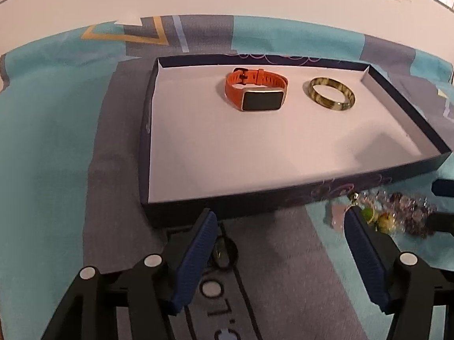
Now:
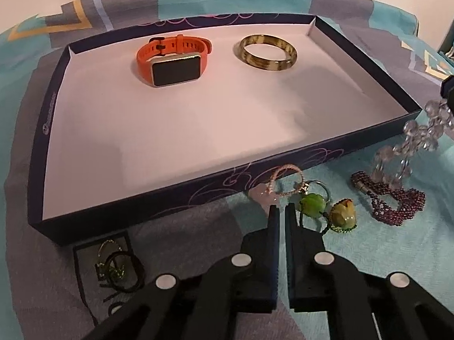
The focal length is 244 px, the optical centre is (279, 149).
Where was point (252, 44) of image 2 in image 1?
[318, 84]
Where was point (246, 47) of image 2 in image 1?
[314, 87]
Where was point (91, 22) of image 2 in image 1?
[168, 40]
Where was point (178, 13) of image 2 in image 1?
[250, 47]
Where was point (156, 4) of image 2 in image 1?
[231, 35]
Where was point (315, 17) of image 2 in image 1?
[369, 66]
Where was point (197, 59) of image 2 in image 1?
[281, 94]
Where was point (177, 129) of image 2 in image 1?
[264, 148]
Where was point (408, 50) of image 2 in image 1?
[443, 98]
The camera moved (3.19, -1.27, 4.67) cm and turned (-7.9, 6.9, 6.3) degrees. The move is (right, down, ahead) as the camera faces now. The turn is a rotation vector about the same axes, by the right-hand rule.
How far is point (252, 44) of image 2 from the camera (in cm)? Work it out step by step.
Same point in image 1: (318, 84)
Lens distortion: too large to triangulate
Estimated depth ≈ 25.2 cm
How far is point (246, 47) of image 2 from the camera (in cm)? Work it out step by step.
Same point in image 1: (314, 87)
Lens distortion: too large to triangulate
Estimated depth ≈ 24.5 cm
